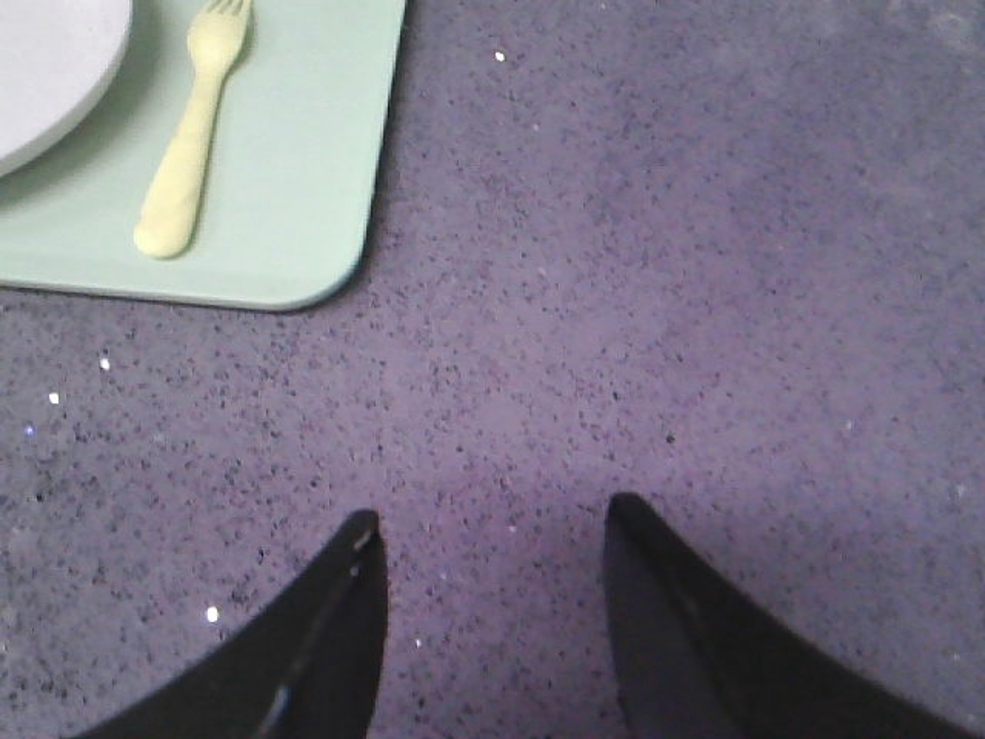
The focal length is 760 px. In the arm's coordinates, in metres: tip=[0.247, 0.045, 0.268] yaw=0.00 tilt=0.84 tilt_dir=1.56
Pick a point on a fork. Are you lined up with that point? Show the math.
Fork: pixel (170, 214)
Going straight down, the gripper lands at: (499, 663)
Gap right in the image ≈ -0.137 m
Gap up in the image ≈ 0.176 m
Image right, in the arm's axes = (cos(yaw), sin(yaw)) = (cos(0.00), sin(0.00)) = (1.000, 0.000)
Image up, in the arm's axes = (-sin(yaw), cos(yaw)) = (0.000, 1.000)
Move = gap right × image right + gap up × image up = -0.137 × (1.000, 0.000) + 0.176 × (0.000, 1.000) = (-0.137, 0.176) m
New position = tip + move = (0.247, 0.045) + (-0.137, 0.176) = (0.110, 0.221) m
Length of the move = √((-0.137)² + 0.176²) = 0.223 m
Lined up (within 0.02 m)? 0.223 ≥ 0.02, so no
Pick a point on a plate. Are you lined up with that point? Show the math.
Plate: pixel (63, 46)
Going straight down, the gripper lands at: (499, 663)
Gap right in the image ≈ -0.203 m
Gap up in the image ≈ 0.272 m
Image right, in the arm's axes = (cos(yaw), sin(yaw)) = (cos(0.00), sin(0.00)) = (1.000, 0.000)
Image up, in the arm's axes = (-sin(yaw), cos(yaw)) = (0.000, 1.000)
Move = gap right × image right + gap up × image up = -0.203 × (1.000, 0.000) + 0.272 × (0.000, 1.000) = (-0.203, 0.272) m
New position = tip + move = (0.247, 0.045) + (-0.203, 0.272) = (0.044, 0.317) m
Length of the move = √((-0.203)² + 0.272²) = 0.339 m
Lined up (within 0.02 m)? 0.339 ≥ 0.02, so no
